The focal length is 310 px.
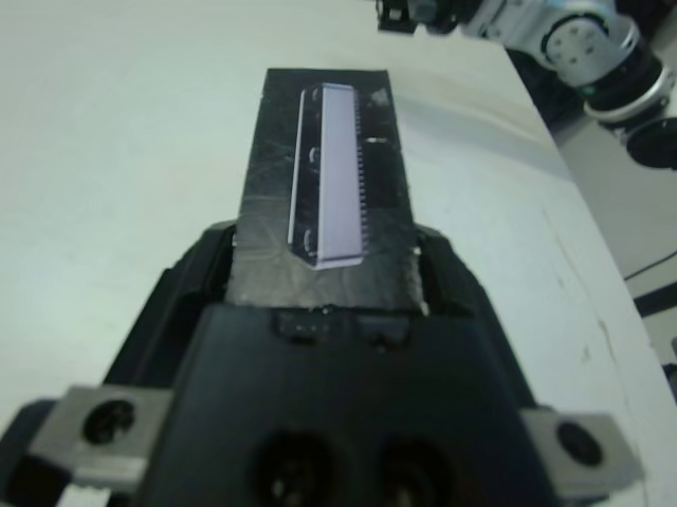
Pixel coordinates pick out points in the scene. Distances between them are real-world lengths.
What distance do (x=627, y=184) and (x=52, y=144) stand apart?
132.5 cm

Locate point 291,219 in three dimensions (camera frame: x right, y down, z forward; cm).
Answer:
(-1.0, -1.1, 9.4)

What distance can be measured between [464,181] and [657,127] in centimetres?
16.9

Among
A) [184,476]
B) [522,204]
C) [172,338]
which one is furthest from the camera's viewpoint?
[522,204]

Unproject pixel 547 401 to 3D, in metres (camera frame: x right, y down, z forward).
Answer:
(0.118, 0.077, 0.163)

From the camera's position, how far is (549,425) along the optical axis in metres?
0.049

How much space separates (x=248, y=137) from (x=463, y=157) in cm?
19.5

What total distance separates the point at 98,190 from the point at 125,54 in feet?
0.516

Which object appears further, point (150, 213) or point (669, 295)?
point (669, 295)

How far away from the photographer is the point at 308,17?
15.74 inches

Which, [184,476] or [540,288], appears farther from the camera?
[540,288]

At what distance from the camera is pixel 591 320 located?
0.206m

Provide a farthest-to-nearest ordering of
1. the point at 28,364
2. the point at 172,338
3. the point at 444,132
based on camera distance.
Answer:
the point at 444,132
the point at 28,364
the point at 172,338

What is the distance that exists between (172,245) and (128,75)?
0.545ft

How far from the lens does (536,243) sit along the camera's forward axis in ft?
0.789

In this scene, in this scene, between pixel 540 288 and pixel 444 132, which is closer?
pixel 540 288

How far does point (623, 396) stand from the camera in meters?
0.177

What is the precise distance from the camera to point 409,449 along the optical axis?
42 millimetres

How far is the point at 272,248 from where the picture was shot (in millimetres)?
89

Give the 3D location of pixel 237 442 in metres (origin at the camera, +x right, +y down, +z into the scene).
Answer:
(-0.011, 0.024, 0.040)

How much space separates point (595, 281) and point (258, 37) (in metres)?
0.384

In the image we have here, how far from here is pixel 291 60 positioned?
1.042 feet

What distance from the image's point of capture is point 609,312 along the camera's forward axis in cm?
21.6
